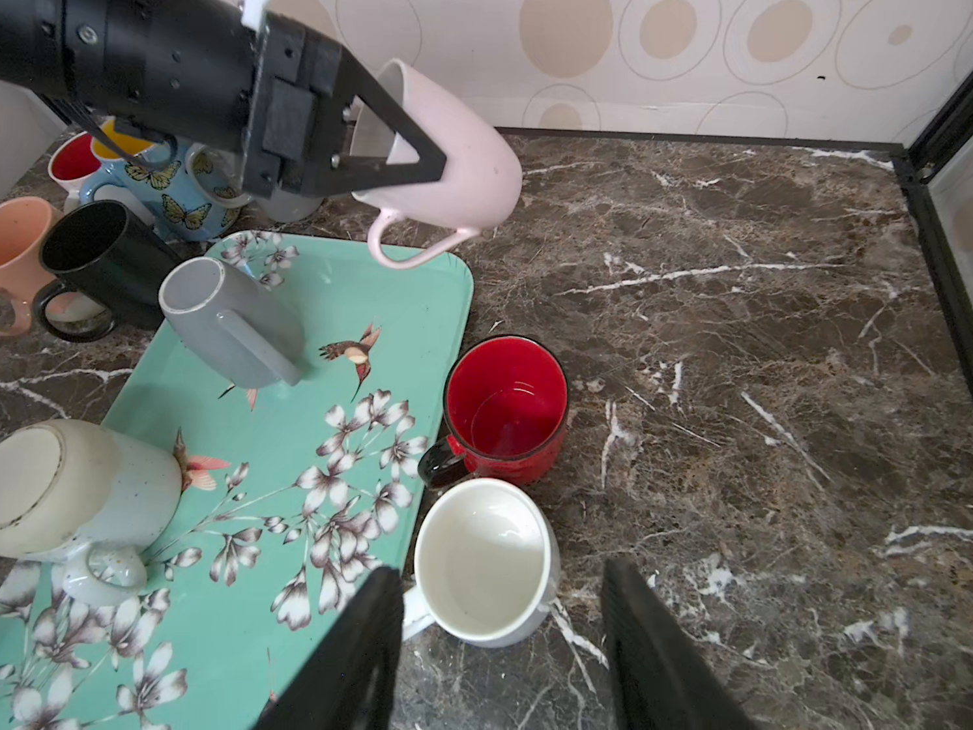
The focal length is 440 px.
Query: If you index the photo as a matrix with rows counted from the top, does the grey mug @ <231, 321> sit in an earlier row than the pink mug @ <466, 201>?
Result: no
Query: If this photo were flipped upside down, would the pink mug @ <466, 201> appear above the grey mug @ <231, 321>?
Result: no
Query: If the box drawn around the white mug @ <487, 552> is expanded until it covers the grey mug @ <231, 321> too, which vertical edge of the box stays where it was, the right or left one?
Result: right
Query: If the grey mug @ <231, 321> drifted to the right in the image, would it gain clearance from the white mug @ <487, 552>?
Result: no
